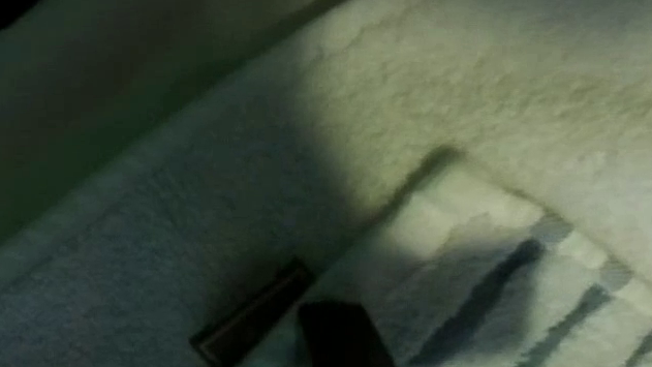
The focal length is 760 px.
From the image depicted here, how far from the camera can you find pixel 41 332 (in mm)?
169

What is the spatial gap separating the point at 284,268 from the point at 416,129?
4.4 centimetres

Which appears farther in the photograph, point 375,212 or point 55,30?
point 375,212

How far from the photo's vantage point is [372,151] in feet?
0.575

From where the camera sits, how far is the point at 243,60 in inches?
6.48

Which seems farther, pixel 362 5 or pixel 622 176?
pixel 622 176

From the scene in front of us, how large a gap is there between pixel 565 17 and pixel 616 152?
0.034 meters

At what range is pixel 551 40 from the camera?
178mm

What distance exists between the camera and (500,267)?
189mm

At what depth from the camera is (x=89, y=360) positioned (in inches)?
6.91

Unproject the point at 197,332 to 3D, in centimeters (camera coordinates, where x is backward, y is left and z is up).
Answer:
(-18.1, 3.1, -3.6)

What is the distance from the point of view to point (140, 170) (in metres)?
0.162

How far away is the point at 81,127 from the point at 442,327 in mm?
99

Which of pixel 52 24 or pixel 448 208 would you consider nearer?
pixel 52 24

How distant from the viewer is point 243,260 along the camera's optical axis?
0.579 ft

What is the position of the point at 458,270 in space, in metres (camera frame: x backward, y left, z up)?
(-0.187, -0.031, -0.021)

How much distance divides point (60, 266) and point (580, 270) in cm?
12.3

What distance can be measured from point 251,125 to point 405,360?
0.071 metres

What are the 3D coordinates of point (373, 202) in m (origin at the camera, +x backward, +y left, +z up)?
(-0.180, -0.011, -0.005)

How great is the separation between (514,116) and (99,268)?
0.326 feet

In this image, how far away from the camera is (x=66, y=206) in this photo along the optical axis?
160 millimetres
